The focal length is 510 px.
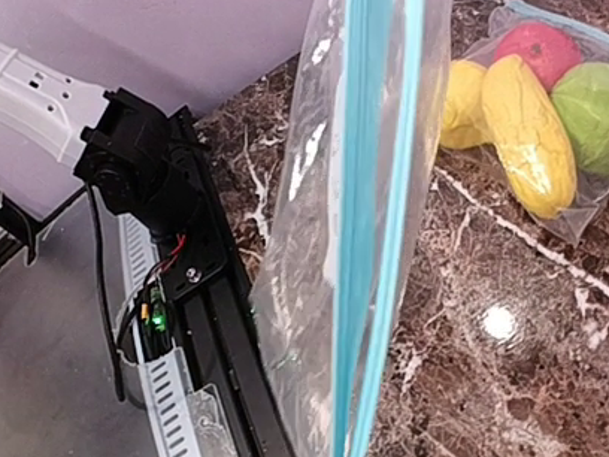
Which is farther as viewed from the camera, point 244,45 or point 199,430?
point 244,45

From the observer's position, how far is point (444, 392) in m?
0.307

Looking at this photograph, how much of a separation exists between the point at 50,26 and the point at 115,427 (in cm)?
45.4

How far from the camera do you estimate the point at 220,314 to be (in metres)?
0.429

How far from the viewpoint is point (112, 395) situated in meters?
0.433

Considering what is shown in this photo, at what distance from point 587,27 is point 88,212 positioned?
0.601 m

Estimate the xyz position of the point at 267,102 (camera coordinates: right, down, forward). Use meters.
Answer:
(-0.043, -0.147, 0.585)

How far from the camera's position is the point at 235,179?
0.529 meters

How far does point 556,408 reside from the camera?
0.875 feet

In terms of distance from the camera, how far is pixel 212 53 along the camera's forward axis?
2.067ft

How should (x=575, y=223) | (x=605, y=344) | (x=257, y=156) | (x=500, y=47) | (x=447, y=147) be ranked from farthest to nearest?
(x=257, y=156)
(x=447, y=147)
(x=500, y=47)
(x=575, y=223)
(x=605, y=344)

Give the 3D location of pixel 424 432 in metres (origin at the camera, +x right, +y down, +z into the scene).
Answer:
(0.076, 0.127, 0.297)

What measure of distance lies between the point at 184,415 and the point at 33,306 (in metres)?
0.321

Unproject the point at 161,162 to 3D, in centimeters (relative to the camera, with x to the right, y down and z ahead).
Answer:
(-12.9, -6.1, 45.2)

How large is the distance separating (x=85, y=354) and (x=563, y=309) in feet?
1.445

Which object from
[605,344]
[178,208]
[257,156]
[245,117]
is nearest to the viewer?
[605,344]

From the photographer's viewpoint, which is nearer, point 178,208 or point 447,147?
point 447,147

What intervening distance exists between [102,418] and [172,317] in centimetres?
11.7

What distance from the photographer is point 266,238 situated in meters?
0.456

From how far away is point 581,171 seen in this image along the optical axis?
1.028ft

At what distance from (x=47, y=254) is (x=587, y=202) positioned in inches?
24.81

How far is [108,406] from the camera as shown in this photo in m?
0.428

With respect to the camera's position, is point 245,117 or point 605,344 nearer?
point 605,344
